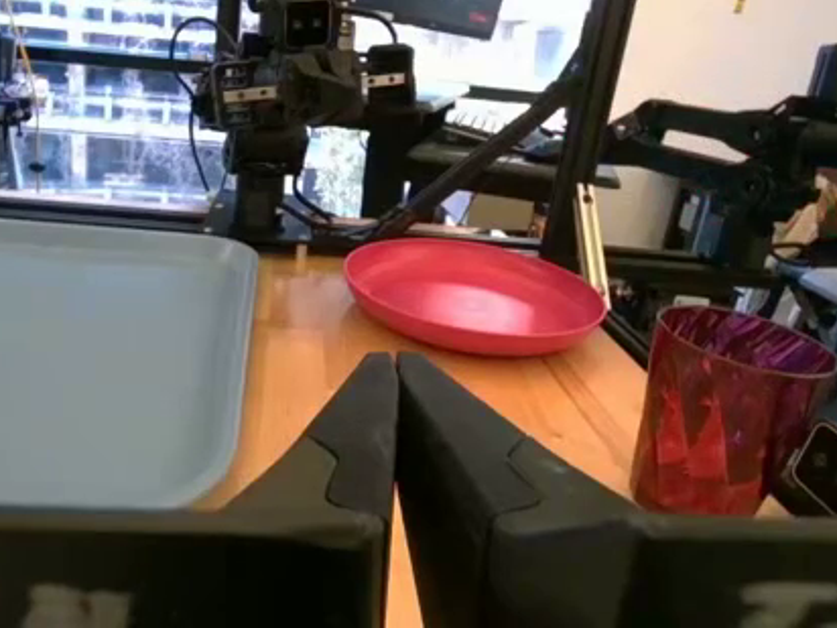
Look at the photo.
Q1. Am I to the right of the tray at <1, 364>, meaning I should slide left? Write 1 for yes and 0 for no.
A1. 1

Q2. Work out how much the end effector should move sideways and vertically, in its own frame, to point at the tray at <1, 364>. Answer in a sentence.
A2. To line the gripper up with the tray at <1, 364> in its own frame, it should move 0.24 metres left and 0.17 metres down.

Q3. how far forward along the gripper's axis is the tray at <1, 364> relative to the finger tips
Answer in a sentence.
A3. The remaining forward travel before the fingers are even with the tray at <1, 364> is 0.32 metres.

